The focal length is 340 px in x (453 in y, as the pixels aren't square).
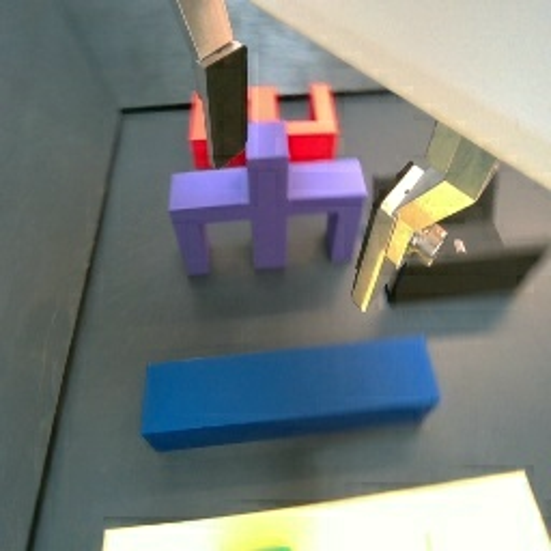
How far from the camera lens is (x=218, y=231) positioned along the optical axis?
337mm

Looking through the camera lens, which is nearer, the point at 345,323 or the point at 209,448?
the point at 209,448

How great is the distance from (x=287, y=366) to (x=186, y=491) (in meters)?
0.10

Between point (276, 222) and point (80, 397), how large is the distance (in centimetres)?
18.8

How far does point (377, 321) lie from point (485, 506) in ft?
0.42

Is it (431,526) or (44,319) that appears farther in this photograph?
(44,319)

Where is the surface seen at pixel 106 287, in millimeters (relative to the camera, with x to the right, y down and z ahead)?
(-150, 7, 310)

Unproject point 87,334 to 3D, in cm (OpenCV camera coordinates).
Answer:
(-15.7, 3.7, 28.9)

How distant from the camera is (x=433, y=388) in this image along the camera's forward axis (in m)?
0.23

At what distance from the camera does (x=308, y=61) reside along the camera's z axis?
0.41 meters

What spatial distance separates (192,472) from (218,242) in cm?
15.9

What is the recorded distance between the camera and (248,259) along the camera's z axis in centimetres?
32.1

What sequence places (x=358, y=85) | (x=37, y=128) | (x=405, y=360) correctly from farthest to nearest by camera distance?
(x=358, y=85) → (x=37, y=128) → (x=405, y=360)

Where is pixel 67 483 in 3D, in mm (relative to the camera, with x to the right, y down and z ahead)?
(-144, 110, 238)

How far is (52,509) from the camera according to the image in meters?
0.23

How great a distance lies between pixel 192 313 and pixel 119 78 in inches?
10.39

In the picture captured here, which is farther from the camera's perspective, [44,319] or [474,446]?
[44,319]

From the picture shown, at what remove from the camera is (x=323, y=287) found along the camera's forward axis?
1.005 feet

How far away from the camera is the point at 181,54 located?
0.41 m

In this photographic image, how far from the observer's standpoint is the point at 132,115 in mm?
421

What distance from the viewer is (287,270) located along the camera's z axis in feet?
1.03

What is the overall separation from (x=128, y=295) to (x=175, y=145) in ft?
0.52

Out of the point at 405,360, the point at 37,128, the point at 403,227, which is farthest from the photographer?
the point at 37,128
